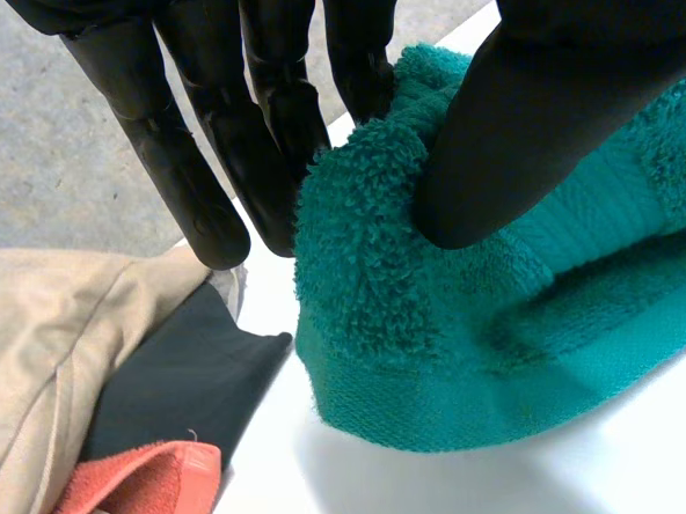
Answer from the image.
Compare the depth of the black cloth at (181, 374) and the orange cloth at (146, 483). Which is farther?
the black cloth

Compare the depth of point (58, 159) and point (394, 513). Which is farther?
point (58, 159)

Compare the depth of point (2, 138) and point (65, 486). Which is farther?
point (2, 138)

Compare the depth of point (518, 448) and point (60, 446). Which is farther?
point (60, 446)

